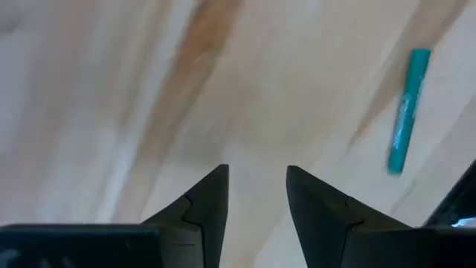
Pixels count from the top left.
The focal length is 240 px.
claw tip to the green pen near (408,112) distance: 95 millimeters.
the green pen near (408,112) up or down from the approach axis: Up.
